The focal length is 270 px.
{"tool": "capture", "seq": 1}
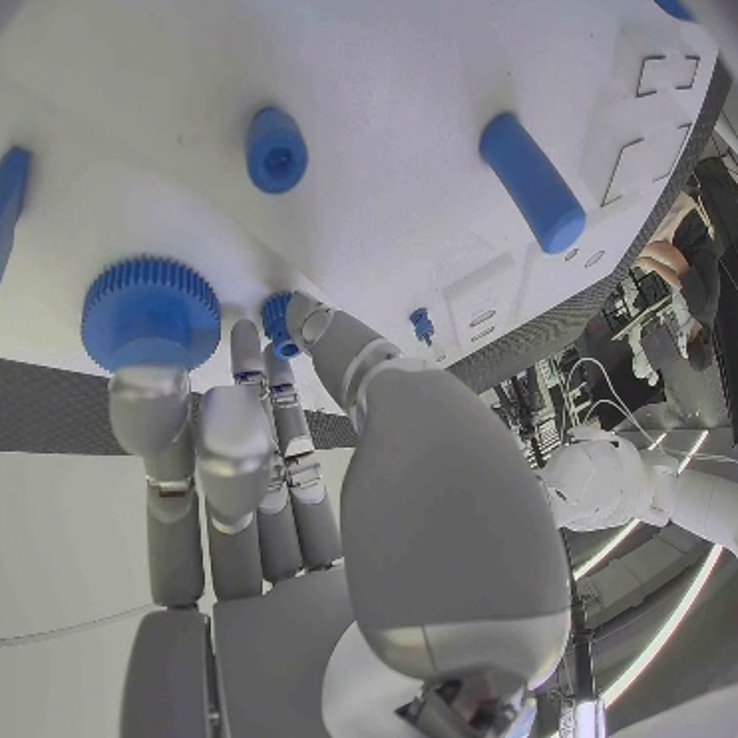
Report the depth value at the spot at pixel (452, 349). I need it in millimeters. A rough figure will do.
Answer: approximately 280 mm
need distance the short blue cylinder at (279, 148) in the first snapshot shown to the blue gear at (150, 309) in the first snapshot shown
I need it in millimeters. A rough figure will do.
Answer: approximately 73 mm
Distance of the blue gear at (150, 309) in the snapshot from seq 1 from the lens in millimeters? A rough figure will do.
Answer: approximately 79 mm
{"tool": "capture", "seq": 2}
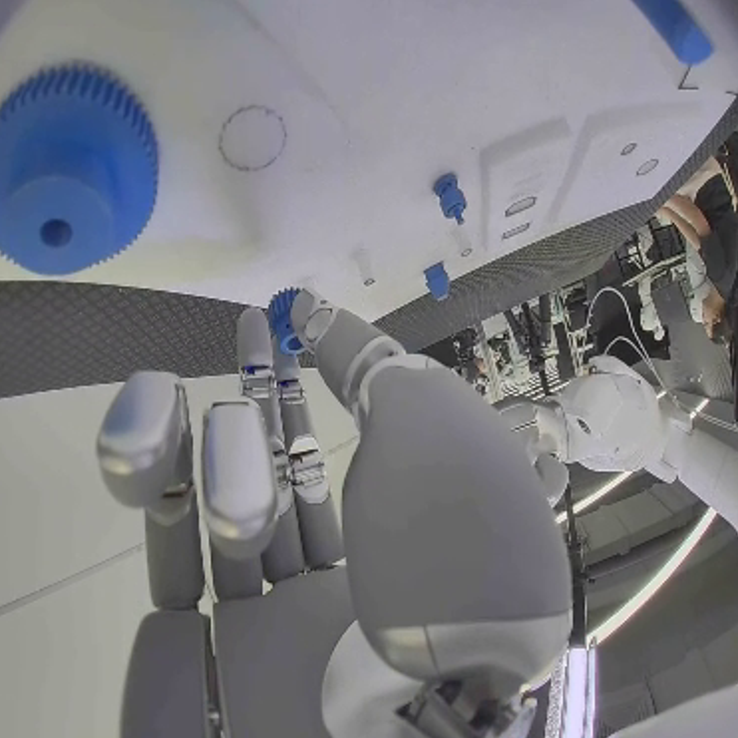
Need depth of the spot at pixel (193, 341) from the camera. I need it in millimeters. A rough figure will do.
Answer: approximately 197 mm
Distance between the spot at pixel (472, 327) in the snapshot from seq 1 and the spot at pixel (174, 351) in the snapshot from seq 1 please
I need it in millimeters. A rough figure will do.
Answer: approximately 223 mm
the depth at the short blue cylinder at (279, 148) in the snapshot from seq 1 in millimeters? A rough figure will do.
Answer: approximately 46 mm
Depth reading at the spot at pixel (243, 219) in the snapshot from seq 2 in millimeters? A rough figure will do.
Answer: approximately 109 mm
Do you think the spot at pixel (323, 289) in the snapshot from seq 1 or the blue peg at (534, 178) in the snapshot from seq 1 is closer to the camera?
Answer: the blue peg at (534, 178) in the snapshot from seq 1
